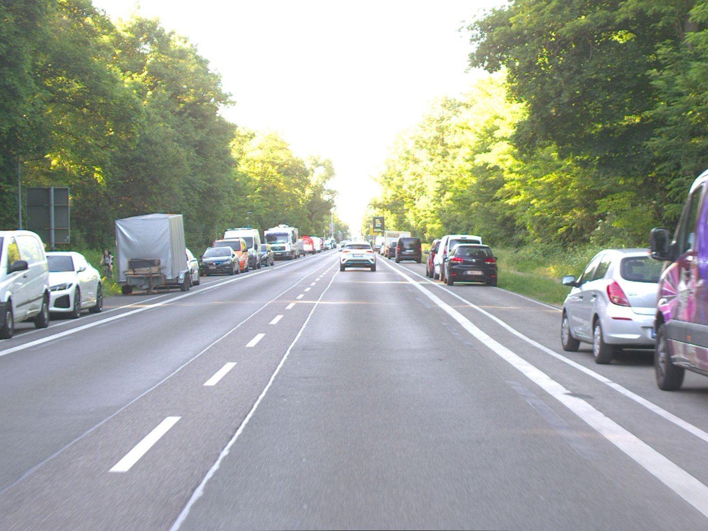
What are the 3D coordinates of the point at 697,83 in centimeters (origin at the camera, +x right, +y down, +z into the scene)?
(935, -491, 4117)

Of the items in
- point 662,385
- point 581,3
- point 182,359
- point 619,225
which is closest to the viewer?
point 662,385

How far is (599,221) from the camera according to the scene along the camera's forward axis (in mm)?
71828

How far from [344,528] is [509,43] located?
135 feet

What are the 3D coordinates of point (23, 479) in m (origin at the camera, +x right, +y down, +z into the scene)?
(-2.12, 1.37, 9.77)

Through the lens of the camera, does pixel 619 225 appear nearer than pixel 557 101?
No

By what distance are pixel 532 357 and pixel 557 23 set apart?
25.4 metres

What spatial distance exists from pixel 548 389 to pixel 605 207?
5657 cm

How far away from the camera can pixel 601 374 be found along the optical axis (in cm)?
1778

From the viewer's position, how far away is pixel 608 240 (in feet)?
221

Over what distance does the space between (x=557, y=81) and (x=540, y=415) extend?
34.0 m

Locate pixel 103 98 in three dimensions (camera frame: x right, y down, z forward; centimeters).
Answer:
(-970, -645, 5882)

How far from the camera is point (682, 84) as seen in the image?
138 feet

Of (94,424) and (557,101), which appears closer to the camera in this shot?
(94,424)

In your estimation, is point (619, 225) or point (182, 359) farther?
point (619, 225)

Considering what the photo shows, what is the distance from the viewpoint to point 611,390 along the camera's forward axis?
15.9 meters

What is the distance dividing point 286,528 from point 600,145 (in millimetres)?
40536

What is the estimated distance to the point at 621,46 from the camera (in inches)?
1772

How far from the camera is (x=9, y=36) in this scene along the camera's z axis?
141 ft

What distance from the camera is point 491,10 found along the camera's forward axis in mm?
49872

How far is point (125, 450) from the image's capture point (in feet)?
35.9

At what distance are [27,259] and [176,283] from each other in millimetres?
21664

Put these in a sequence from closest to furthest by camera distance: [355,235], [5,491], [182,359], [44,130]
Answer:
[5,491] → [182,359] → [44,130] → [355,235]
